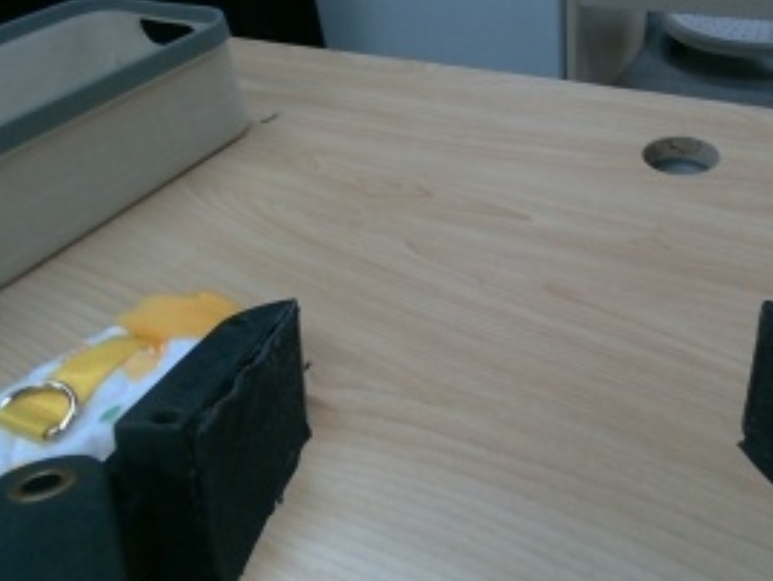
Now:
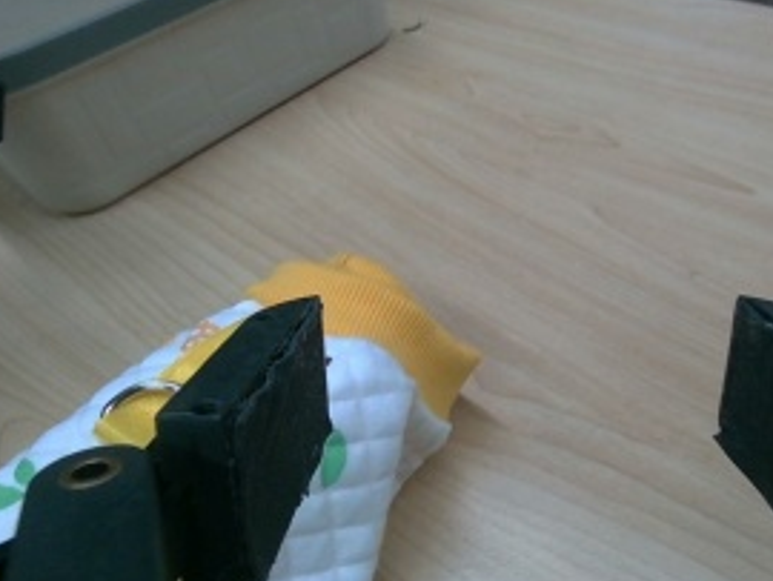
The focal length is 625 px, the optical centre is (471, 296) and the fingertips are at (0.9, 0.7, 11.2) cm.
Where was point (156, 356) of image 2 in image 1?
[40, 369]
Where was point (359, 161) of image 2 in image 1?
[223, 229]
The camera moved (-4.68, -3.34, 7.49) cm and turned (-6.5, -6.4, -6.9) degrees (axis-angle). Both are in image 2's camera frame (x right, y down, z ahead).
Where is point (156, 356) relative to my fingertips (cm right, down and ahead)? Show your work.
Same point in image 1: (40, 369)
Lens distortion: small
Corrected for the turn = (40, 369) rotated by (6.5, 6.4, 6.9) degrees = (136, 251)
Disparity in y = 251 − 356 = -105 px
Pixels from centre = 251 − 296 = -45 px
Depth = (focal length × move down − pixels from centre × move ahead) ÷ disparity = (625 × (-3.34) − (-45) × 7.49) ÷ (-105) = (-2087.5 − (-337.05)) ÷ (-105) = -1750.45 ÷ (-105) = 16.7 cm
Right of the camera = (x − centre x) × depth ÷ focal length = (156 − 471) × 16.7 ÷ 625 = -8.4 cm
Down from the camera = (y − centre y) × depth ÷ focal length = (356 − 296) × 16.7 ÷ 625 = 1.6 cm
Offset = (right, down, depth) − fingertips = (-8.4, 1.6, 16.7) − (0.9, 0.7, 11.2) = (-9.3, 0.9, 5.5) cm
Would the fingertips close on that exact spot? no
